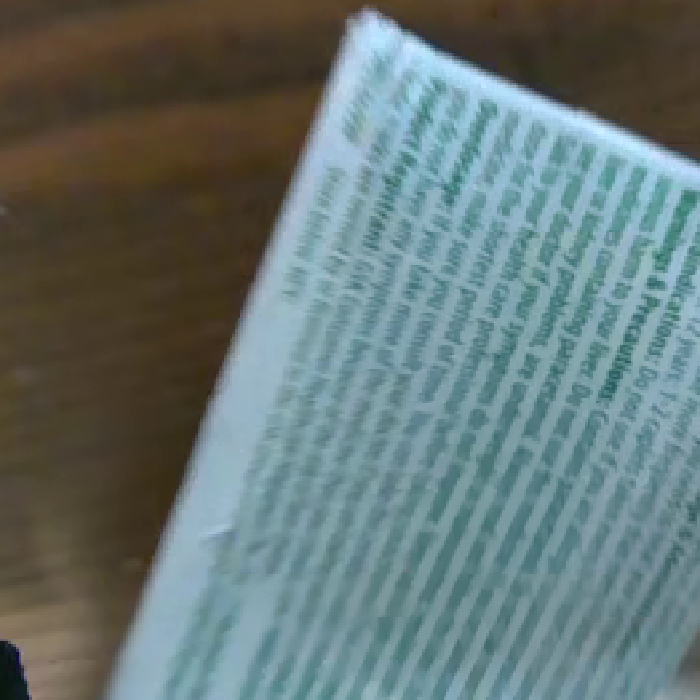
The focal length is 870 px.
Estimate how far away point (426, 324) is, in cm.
7.2
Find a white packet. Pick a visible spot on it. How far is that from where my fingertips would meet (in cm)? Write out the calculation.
Where the fingertips would meet: at (409, 680), depth ~ 9.5 cm
White packet: at (557, 327), depth ~ 7.1 cm
Forward = object depth - fingertip depth = 7.1 - 9.5 = -2.4 cm
Right of the fingertips ~ 1.2 cm
Down from the fingertips ~ -3.7 cm
Total distance = sqrt(forward**2 + right**2 + down**2) = sqrt((-2.4)**2 + 1.2**2 + (-3.7)**2) = 4.6 cm
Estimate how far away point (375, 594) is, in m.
0.077
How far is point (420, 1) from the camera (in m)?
0.095
